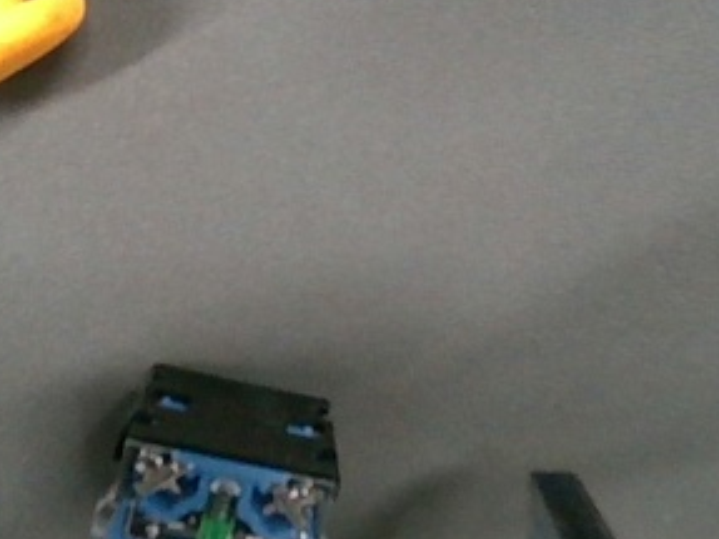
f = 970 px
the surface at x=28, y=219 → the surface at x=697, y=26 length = 115 millimetres
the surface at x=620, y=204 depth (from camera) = 167 millimetres
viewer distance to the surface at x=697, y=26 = 158 millimetres
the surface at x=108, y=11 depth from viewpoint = 151 millimetres
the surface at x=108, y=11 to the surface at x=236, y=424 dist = 70 millimetres
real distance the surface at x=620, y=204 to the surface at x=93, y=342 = 93 millimetres
